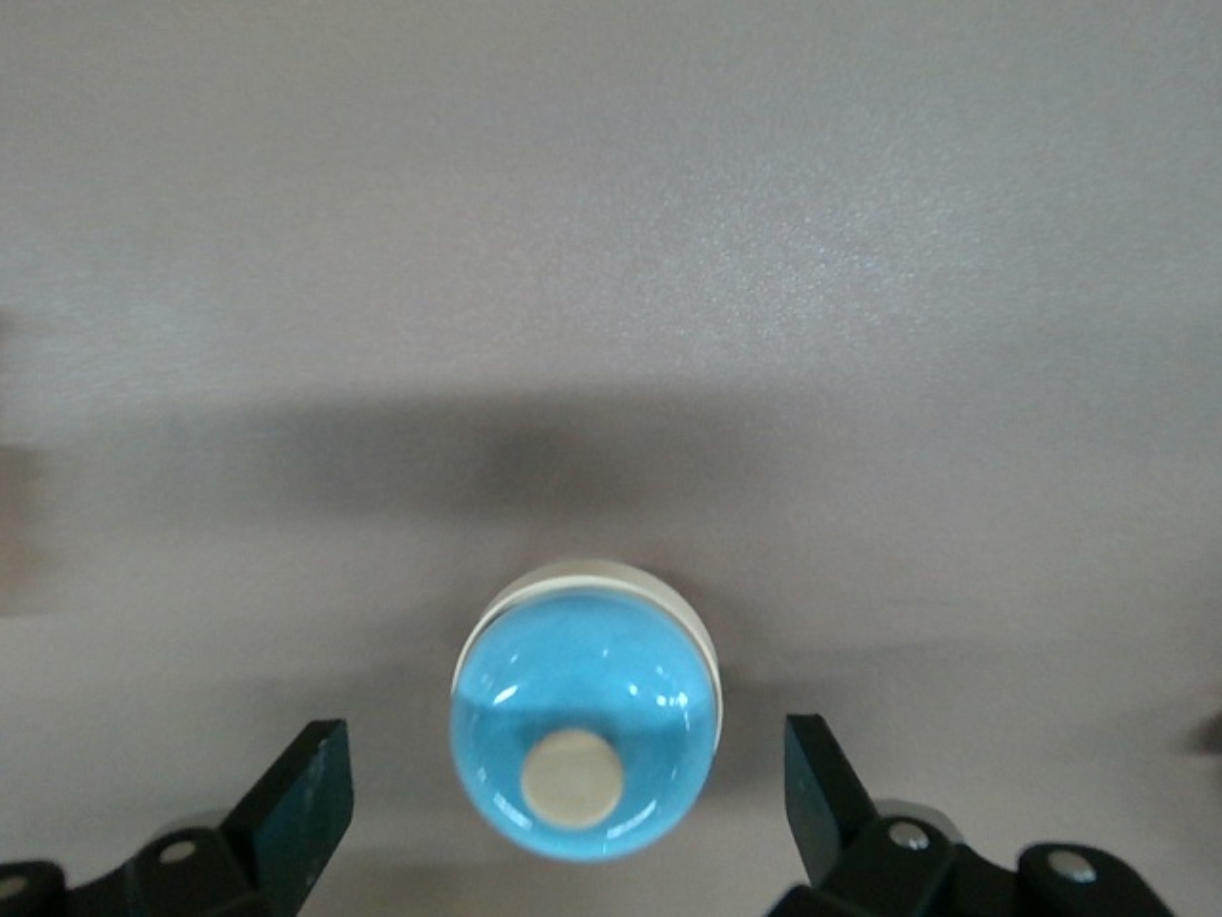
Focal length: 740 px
<question>Do you know how wide the bell is? Answer in a sentence.</question>
<answer>I'd say 5.3 cm.</answer>
<question>How far is the bell from where the picture was taken? Tell me briefly.</question>
<answer>13.9 cm.</answer>
